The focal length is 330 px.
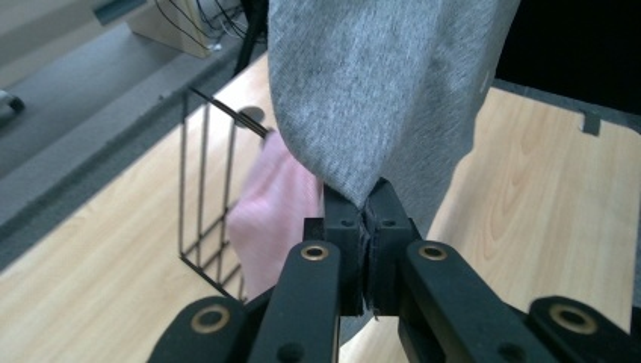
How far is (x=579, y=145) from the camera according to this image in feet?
1.452

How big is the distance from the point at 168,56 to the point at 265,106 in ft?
4.641

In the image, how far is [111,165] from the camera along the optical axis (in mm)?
1245

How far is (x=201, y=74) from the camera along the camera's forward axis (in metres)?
1.553

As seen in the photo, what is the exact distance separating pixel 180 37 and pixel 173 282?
1567mm

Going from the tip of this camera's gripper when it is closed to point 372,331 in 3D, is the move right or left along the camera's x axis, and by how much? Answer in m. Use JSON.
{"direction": "right", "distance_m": 0.041}

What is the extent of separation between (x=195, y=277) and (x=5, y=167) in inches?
55.67

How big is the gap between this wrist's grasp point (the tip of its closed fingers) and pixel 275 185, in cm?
10.9

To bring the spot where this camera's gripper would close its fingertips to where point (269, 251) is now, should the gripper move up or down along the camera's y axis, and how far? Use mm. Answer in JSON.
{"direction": "down", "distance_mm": 41}

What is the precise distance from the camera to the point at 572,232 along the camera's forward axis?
37.0 centimetres

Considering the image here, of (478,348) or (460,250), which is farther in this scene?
(460,250)

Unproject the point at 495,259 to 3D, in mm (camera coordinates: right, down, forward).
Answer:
(190, 85, 356)

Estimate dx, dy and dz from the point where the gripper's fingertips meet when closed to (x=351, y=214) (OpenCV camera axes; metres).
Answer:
(-0.001, 0.001, -0.025)

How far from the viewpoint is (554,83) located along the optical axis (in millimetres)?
1226

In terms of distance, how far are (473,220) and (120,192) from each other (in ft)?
1.484

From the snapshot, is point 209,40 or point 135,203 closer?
point 135,203

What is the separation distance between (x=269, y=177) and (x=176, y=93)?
146.0 cm

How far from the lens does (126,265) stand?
0.374 metres

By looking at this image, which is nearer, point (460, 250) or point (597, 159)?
point (460, 250)

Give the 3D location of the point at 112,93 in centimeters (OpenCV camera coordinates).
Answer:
(-95.7, -40.7, 149.6)

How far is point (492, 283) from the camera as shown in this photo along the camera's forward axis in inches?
13.36

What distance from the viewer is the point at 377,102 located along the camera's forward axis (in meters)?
0.093

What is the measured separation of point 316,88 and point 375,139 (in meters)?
0.022

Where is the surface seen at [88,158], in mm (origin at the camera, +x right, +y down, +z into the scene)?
(-906, -92, 1269)

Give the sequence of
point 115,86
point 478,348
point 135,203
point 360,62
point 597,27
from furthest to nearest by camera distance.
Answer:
1. point 115,86
2. point 597,27
3. point 135,203
4. point 360,62
5. point 478,348

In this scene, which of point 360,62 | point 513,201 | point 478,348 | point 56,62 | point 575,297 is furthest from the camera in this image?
point 56,62

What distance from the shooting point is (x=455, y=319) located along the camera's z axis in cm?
5.2
